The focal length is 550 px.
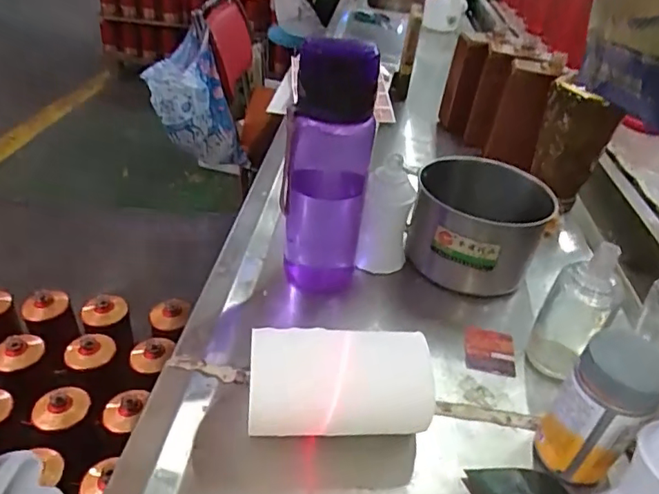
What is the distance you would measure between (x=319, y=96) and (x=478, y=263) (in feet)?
0.707

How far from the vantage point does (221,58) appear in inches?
50.40

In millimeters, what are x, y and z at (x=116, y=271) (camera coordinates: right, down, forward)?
(-604, 70, 1552)

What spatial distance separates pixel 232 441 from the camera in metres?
0.390

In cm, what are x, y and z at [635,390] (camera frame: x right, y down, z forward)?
(18.5, 8.7, 33.0)

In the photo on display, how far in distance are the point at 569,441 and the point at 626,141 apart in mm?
689

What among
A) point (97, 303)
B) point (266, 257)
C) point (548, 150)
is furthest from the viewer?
point (97, 303)

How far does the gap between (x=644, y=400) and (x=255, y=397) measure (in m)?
0.246

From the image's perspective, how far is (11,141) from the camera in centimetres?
248.6

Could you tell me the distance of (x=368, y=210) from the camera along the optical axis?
50.9 cm

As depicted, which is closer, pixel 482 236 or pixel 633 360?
pixel 633 360

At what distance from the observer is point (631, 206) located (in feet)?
2.224

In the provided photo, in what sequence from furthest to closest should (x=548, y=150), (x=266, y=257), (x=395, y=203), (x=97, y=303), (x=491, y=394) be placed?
(x=97, y=303)
(x=548, y=150)
(x=266, y=257)
(x=395, y=203)
(x=491, y=394)

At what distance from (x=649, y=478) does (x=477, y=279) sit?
26.1cm

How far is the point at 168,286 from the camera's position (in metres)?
1.436

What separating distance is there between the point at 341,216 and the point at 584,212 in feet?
1.297

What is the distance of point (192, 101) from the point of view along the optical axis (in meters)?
1.154

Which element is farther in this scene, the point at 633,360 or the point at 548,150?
the point at 548,150

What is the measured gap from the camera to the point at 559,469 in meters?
0.386

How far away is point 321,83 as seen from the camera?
0.459 meters

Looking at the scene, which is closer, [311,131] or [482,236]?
[311,131]

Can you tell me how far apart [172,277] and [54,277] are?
0.461 metres

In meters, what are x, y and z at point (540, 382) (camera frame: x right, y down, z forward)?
(0.187, 0.120, 0.483)
